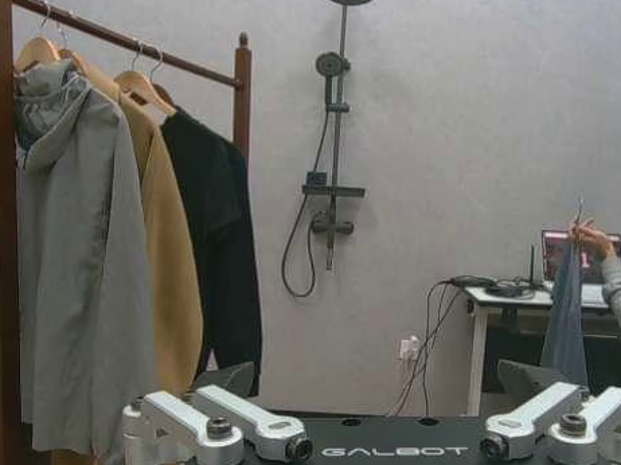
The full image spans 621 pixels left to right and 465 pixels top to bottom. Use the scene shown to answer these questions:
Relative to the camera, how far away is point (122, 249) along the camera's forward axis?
2.945 feet

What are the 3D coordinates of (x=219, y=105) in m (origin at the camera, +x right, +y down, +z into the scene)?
(-0.406, -0.571, 2.450)

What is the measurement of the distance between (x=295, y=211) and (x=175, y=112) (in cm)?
127.3

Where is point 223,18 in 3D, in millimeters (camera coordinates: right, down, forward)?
(-382, -953, 2421)

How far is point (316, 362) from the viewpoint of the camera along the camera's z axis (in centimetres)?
249.7

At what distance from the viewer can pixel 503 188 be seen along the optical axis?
237.6 centimetres

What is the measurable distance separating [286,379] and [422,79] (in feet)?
4.992

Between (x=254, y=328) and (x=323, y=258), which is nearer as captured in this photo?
(x=254, y=328)

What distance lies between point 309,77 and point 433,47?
0.568 meters

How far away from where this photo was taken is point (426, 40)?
235.8cm

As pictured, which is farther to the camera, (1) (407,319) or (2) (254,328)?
(1) (407,319)

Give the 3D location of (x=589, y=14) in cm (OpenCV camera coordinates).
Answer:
(124.1, -97.4, 229.4)

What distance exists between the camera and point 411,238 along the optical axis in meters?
2.424

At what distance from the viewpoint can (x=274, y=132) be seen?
2439mm

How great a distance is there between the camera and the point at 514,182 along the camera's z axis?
2370mm

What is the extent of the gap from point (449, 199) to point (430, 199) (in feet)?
0.283

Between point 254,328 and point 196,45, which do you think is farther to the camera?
point 196,45

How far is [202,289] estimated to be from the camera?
4.159 feet

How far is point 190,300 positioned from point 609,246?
4.255 feet

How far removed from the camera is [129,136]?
928 mm

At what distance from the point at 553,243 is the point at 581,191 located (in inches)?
14.01
